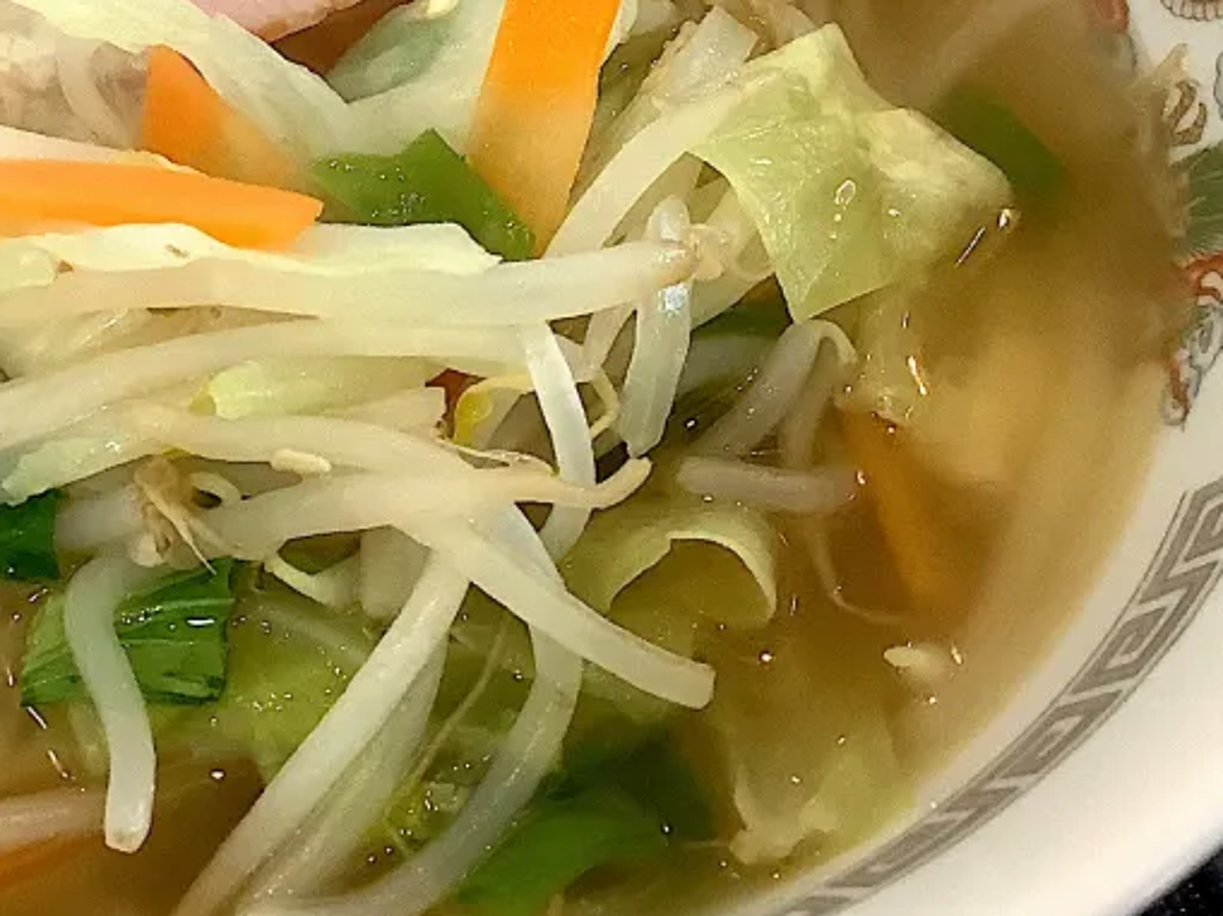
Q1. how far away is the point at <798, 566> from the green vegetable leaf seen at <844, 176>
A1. 3.0 centimetres

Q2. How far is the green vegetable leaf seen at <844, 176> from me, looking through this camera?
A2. 21.1 centimetres

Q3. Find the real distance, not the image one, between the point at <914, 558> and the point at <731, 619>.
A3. 1.6 centimetres

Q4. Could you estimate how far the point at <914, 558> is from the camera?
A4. 20.6 centimetres

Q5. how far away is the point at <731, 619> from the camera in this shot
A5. 20.2 centimetres

